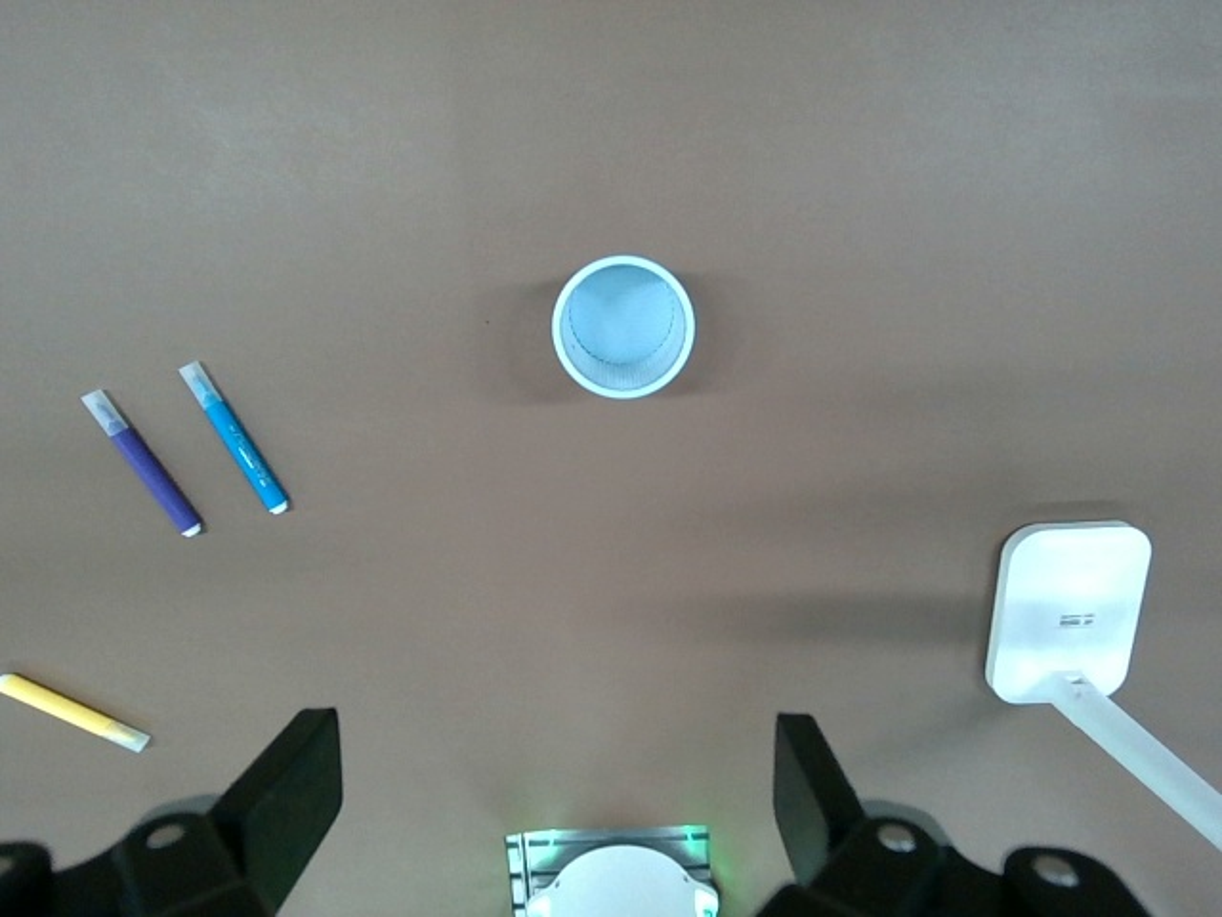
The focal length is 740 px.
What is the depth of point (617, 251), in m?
0.55
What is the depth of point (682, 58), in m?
0.51
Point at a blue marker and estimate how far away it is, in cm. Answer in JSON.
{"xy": [226, 425], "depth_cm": 57.5}
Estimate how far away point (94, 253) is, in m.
0.54
